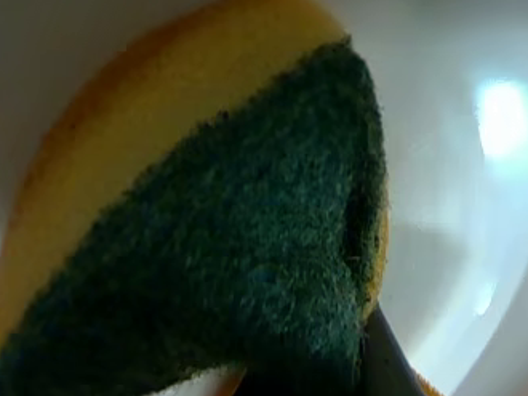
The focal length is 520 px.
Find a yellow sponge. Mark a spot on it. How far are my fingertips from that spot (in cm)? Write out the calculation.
Where the fingertips would meet: pixel (327, 320), depth ≈ 9.5 cm
Yellow sponge: pixel (220, 215), depth ≈ 6.1 cm
Forward = object depth − fingertip depth = 6.1 − 9.5 = -3.4 cm
Right of the fingertips ≈ -1.2 cm
Down from the fingertips ≈ -2.4 cm
Distance = √(forward² + right² + down²) = √((-3.4)² + (-1.2)² + (-2.4)²) = 4.3 cm
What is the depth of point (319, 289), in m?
0.065
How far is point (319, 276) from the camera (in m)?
0.065
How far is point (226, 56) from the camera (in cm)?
6.8
